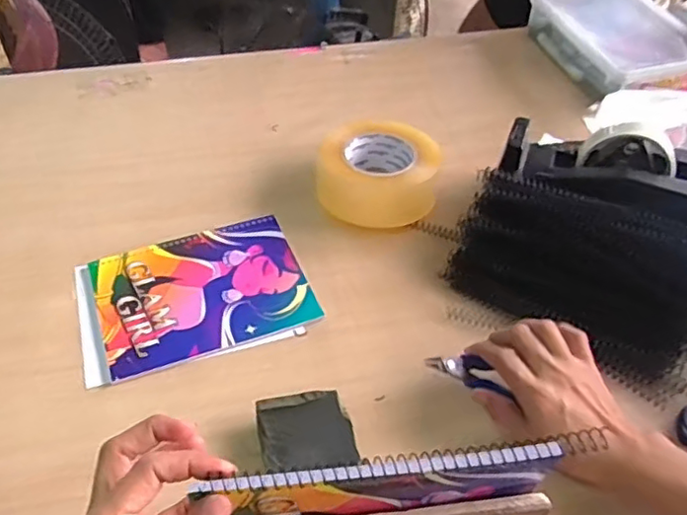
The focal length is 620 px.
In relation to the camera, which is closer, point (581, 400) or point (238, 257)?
point (581, 400)

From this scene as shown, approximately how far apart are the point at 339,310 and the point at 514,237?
18.5cm

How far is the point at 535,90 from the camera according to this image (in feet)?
2.859

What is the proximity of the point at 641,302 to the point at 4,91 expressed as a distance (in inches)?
32.95

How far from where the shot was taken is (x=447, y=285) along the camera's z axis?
61.8cm

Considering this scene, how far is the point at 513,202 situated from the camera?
601 mm

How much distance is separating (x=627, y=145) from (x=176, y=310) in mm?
469

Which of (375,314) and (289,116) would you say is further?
(289,116)

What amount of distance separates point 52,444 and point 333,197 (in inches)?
14.13

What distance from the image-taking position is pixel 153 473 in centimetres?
30.5

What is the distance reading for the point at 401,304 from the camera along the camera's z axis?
0.596 m

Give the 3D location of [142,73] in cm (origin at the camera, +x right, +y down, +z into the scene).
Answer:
(-28.8, -26.1, 85.6)

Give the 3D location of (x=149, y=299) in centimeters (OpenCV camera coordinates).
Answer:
(-19.0, 4.1, 58.4)

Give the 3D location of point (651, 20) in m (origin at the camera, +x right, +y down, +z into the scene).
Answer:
(0.439, -0.341, 0.920)

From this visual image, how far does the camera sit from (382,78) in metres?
0.883

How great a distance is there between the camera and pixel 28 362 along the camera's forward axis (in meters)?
0.535

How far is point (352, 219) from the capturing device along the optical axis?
66.0cm

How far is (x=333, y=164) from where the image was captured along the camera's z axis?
0.655 metres

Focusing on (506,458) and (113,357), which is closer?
(506,458)

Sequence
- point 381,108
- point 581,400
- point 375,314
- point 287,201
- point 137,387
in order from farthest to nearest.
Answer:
1. point 381,108
2. point 287,201
3. point 375,314
4. point 137,387
5. point 581,400

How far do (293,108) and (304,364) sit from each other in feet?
1.338

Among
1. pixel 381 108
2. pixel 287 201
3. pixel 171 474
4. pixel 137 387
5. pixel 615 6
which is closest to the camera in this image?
pixel 171 474

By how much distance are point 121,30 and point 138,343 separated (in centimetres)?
199.5
